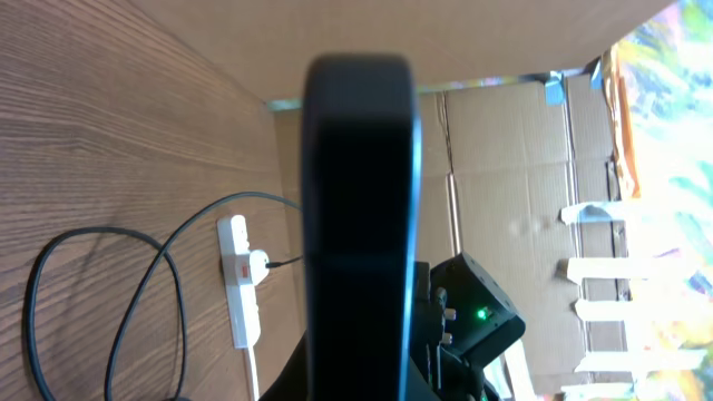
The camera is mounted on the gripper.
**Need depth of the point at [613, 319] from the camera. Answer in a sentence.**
The point at [613, 319] appears at a camera distance of 917 millimeters.

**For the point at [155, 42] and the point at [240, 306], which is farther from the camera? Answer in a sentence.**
Of the point at [155, 42] and the point at [240, 306], the one farther from the camera is the point at [240, 306].

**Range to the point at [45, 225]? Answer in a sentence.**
Seen from the camera, the point at [45, 225] lies at a depth of 266 millimeters.

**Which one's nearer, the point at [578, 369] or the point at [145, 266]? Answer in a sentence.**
Measured from the camera, the closer of the point at [578, 369] and the point at [145, 266] is the point at [145, 266].

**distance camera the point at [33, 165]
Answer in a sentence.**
From where the picture was taken, the point at [33, 165] is about 263 millimeters away.

